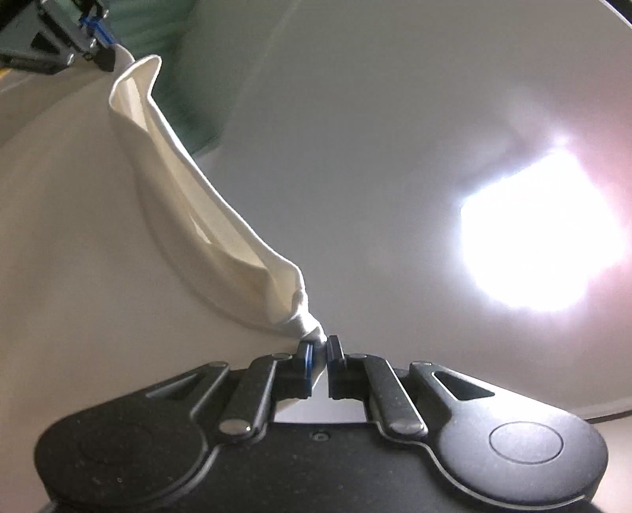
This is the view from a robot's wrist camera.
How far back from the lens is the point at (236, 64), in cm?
120.2
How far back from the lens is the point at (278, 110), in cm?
129.0
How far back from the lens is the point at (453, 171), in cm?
108.4
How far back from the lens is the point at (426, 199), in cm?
123.3
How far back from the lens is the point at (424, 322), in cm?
166.4
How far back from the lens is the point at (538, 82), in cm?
66.1
